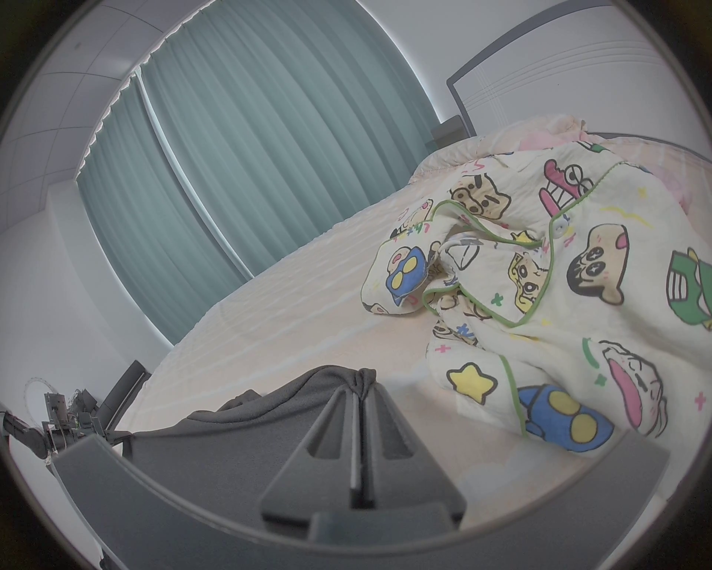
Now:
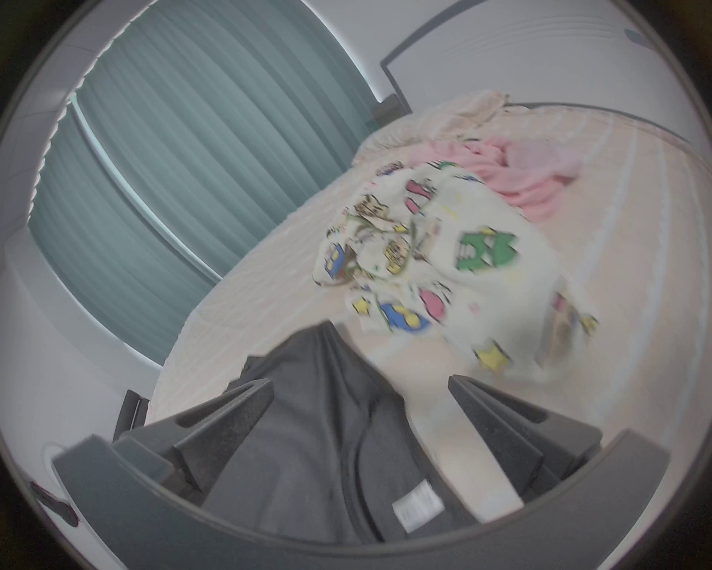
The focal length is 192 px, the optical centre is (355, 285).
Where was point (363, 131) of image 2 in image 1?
[423, 153]
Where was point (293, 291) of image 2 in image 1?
[326, 309]
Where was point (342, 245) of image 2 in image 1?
[424, 250]
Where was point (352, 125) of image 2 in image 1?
[411, 145]
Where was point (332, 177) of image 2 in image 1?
[386, 195]
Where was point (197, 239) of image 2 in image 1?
[237, 233]
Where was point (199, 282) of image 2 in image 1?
[231, 276]
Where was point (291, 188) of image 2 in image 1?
[341, 201]
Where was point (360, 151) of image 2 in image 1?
[419, 169]
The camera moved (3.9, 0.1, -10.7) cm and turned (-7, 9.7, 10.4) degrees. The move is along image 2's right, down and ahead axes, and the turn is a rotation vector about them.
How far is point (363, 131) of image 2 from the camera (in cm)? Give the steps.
In image 1: (423, 153)
Lens distortion: too large to triangulate
Depth by eye ≈ 121.5 cm
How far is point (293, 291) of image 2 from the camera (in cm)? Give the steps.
In image 1: (326, 309)
Lens distortion: small
Corrected for the turn = (326, 309) rotated by (7, -9.7, -10.4) degrees = (295, 294)
Disparity in y = 294 − 291 = 3 px, too small to triangulate
Depth by eye ≈ 37.0 cm
